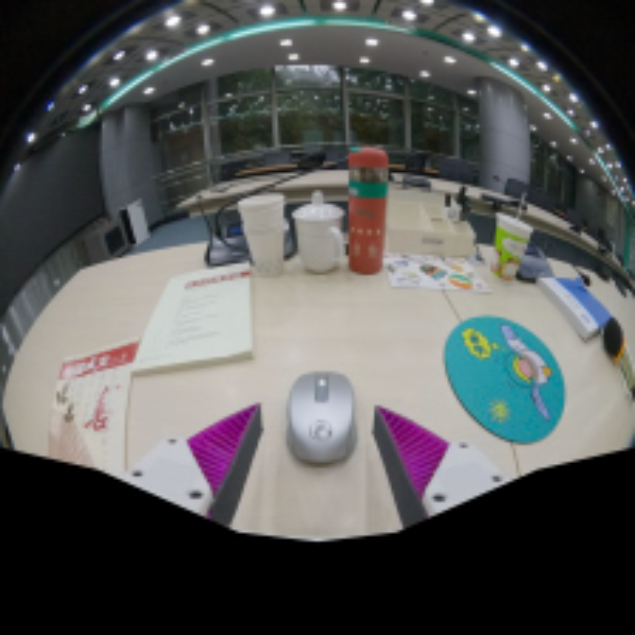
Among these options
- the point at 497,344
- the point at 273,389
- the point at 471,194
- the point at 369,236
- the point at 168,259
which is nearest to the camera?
the point at 273,389

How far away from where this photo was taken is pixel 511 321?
31.6 cm

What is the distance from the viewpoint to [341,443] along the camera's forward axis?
0.179 metres

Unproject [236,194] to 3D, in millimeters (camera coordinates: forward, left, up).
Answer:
(1398, 523, 789)

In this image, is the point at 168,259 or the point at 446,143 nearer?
the point at 168,259

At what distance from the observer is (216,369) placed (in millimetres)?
278

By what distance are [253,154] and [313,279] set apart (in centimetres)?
494.4

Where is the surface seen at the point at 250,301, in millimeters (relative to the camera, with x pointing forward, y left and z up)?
(371, 103, 23)

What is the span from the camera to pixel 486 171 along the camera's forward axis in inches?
110.16

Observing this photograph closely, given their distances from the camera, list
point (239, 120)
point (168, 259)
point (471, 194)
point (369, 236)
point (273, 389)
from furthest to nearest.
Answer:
point (239, 120), point (471, 194), point (168, 259), point (369, 236), point (273, 389)

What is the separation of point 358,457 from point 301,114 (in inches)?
208.00

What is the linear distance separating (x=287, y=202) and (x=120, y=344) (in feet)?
4.541

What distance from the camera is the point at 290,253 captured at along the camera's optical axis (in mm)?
506

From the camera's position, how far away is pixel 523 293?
38.8cm

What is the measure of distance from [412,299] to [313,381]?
23.0cm

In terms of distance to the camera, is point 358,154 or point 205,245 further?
point 205,245

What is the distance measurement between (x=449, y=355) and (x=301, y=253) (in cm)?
29.6

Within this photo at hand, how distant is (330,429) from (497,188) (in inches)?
172.33

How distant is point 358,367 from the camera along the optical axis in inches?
10.91

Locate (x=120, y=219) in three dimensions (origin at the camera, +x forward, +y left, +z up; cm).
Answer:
(288.3, 332.6, 163.4)

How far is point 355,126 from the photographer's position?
3.786 meters

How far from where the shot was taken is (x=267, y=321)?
0.349 meters

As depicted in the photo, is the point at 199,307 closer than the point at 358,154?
No
